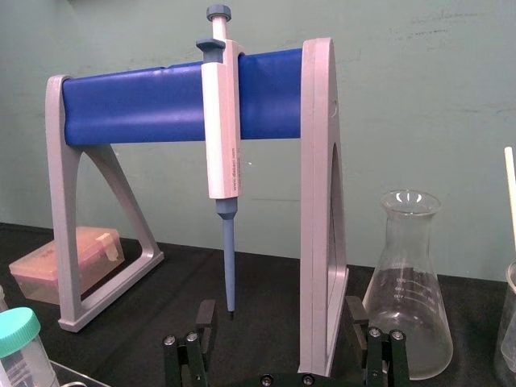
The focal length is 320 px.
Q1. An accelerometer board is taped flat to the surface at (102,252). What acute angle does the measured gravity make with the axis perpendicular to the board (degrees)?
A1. 90

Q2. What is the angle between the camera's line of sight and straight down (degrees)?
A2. 68

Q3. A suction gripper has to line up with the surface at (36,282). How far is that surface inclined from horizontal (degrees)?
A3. 88

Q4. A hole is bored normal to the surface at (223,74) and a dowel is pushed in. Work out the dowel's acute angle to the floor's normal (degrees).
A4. 81

